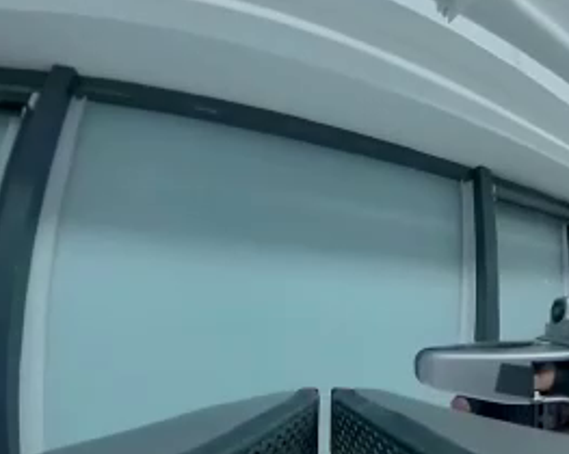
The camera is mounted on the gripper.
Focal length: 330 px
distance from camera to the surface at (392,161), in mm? 1258 mm
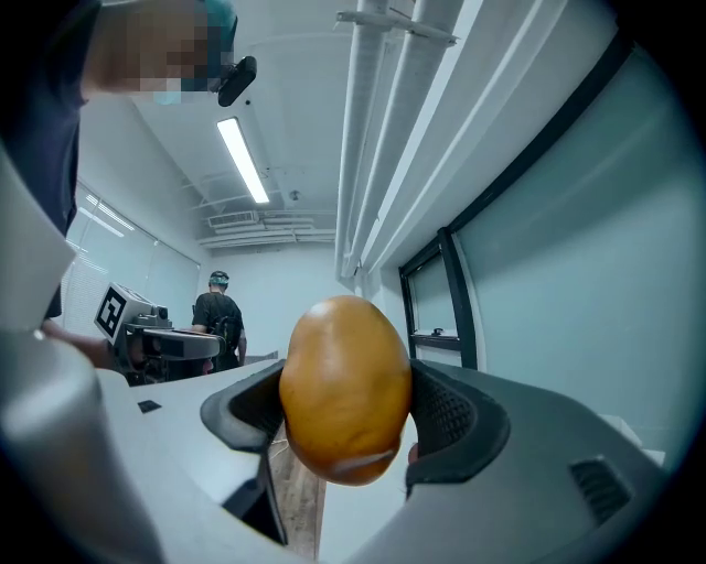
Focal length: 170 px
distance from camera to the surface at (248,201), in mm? 2680 mm
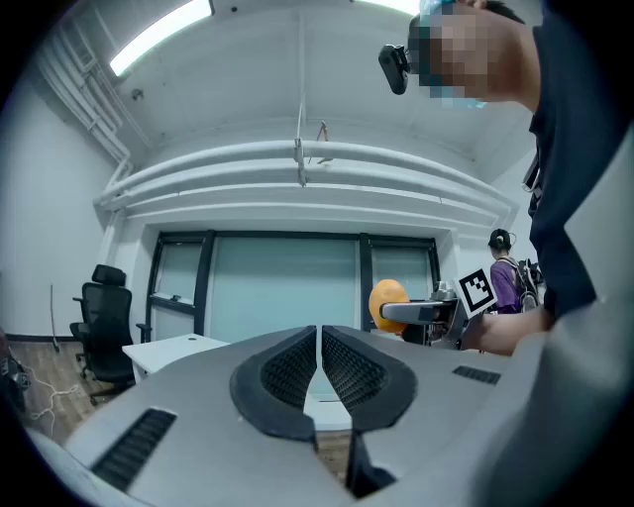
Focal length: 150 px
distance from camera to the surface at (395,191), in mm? 1252 mm
